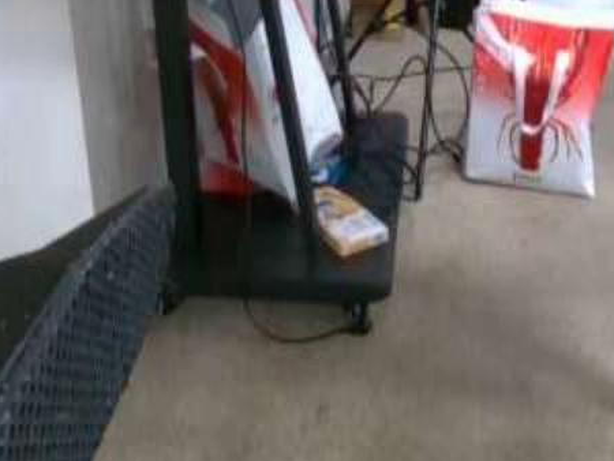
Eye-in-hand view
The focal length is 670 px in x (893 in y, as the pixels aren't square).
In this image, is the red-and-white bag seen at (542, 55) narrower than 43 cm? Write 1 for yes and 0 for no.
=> 1
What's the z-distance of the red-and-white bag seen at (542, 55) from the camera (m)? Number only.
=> 1.384
